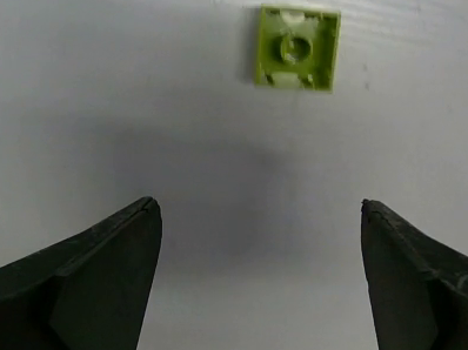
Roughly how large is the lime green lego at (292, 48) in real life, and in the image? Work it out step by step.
Physical size ≈ 3.2 cm
Edge pixels: (257, 44), (336, 53)
Apparent size = sqrt((336 - 257)^2 + (53 - 44)^2) = 80 px
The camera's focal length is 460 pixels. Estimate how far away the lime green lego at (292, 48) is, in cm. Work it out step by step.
Depth = focal length * physical size / apparent size = 460 * 3.2 / 80 = 18.4 cm
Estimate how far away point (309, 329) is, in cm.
25.2
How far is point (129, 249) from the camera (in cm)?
11.9
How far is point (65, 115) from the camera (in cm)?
20.3
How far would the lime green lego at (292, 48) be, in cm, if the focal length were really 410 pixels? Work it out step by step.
Depth = focal length * physical size / apparent size = 410 * 3.2 / 80 = 16.4 cm
